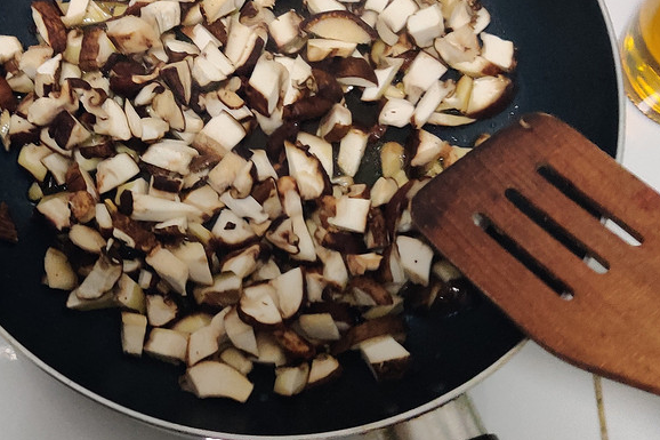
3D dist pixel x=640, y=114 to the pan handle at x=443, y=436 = 19.9 cm
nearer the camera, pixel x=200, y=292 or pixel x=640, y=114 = Pixel x=200, y=292
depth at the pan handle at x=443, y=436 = 36.2 cm
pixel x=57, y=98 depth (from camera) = 40.1 cm
